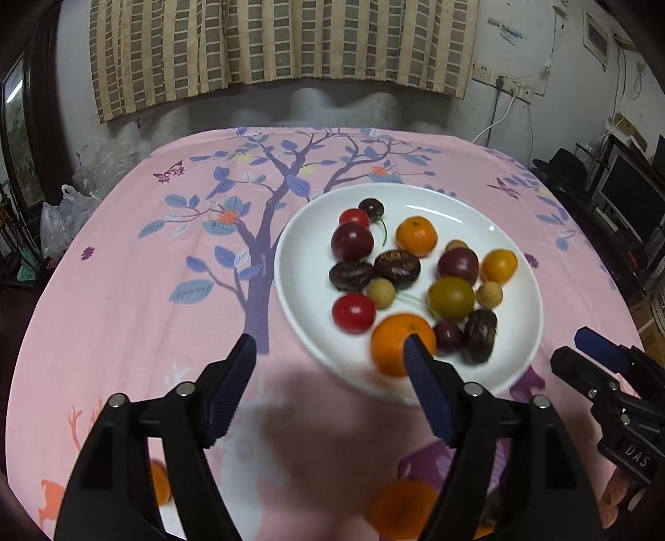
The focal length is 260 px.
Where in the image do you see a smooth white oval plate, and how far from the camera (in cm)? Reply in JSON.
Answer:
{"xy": [515, 337], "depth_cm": 17.7}

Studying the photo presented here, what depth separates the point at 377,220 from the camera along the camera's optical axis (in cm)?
27.7

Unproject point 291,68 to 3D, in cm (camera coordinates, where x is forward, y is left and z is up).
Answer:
(59.0, 11.5, 62.5)

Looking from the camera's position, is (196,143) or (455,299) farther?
(196,143)

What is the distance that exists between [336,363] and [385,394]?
36mm

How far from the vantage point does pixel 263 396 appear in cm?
16.2

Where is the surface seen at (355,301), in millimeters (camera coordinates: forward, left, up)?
(179, -18, -19)

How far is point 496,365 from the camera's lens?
6.49 inches

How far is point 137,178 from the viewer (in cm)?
34.7

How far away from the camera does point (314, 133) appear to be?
0.443 metres

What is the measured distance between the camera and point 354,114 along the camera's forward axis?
2.666 ft

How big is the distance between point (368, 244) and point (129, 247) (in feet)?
0.922

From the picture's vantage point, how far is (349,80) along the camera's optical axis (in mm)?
713

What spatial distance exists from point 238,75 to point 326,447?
0.931m

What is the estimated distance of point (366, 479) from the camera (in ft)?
0.411

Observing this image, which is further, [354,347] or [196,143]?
[196,143]

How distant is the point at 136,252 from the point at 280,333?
208 millimetres

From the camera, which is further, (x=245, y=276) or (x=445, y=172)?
(x=445, y=172)
